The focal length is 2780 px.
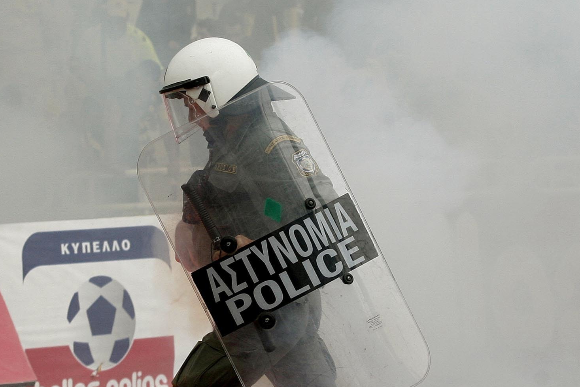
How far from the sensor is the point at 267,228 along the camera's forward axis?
323 inches

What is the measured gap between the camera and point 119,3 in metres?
24.1

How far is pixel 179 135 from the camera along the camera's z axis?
8.52 metres

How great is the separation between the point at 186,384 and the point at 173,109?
891 mm

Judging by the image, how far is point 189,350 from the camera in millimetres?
16556

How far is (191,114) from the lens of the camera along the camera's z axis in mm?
8578

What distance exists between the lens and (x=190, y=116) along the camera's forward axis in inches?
338

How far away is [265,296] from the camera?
8.12 meters

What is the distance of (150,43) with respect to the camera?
2338cm

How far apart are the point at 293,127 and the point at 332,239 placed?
1.46 ft

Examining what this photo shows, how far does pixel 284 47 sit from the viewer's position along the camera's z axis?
13.2 metres

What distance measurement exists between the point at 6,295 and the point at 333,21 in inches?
97.6

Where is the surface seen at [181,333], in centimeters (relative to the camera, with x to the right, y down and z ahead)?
(-67, 86, 1709)

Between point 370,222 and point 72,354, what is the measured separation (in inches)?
160

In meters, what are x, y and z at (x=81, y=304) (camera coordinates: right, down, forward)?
(-1.24, 0.66, 16.46)

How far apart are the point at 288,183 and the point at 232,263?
0.32 m

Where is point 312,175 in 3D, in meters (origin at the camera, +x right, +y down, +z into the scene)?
(0.07, -0.05, 8.36)
